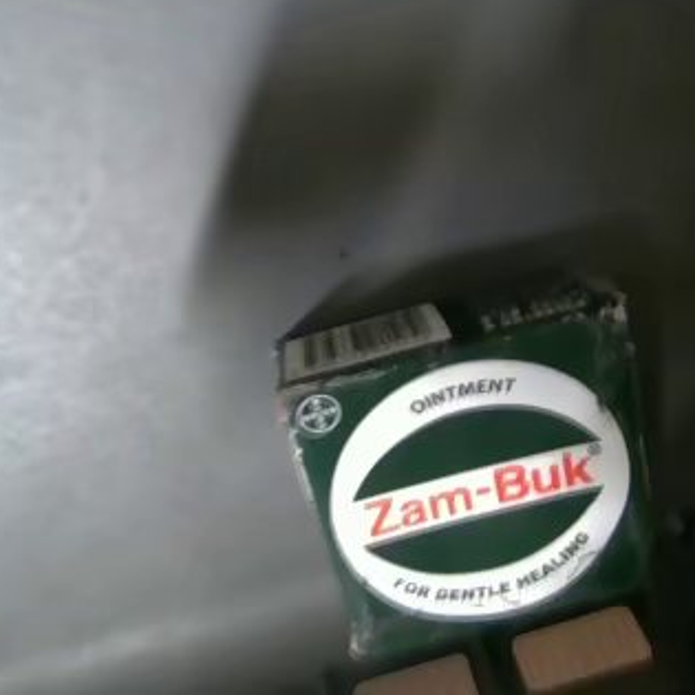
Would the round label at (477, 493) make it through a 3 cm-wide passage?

No

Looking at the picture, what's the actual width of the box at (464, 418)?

Roughly 6 cm

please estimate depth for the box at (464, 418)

Roughly 13 cm

